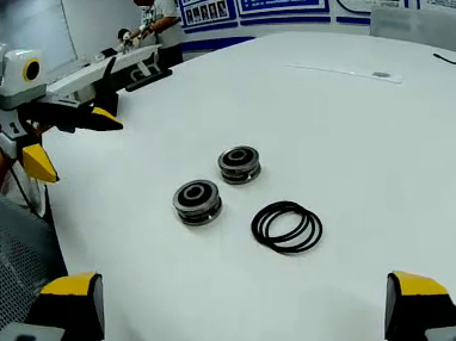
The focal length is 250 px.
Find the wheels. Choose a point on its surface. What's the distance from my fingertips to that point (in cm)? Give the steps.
Where the fingertips would meet: at (252, 274), depth ≈ 12.5 cm
Wheels: at (198, 202), depth ≈ 20.7 cm
Forward = object depth - fingertip depth = 20.7 - 12.5 = 8.2 cm
Right of the fingertips ≈ -4.2 cm
Down from the fingertips ≈ -2.6 cm
Distance = √(forward² + right² + down²) = √(8.2² + (-4.2)² + (-2.6)²) = 9.6 cm
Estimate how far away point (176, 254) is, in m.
0.186
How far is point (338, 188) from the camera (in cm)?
21.8
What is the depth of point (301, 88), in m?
0.439
